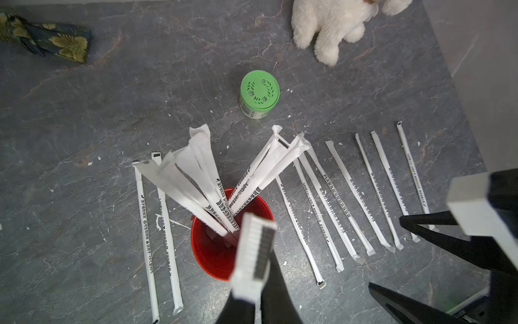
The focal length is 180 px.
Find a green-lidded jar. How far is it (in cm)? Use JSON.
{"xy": [259, 94], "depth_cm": 30.8}
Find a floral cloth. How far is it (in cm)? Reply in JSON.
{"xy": [47, 39], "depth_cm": 27.4}
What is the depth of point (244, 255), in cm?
6.4
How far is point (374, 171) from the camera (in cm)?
38.8
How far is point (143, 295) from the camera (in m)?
0.27
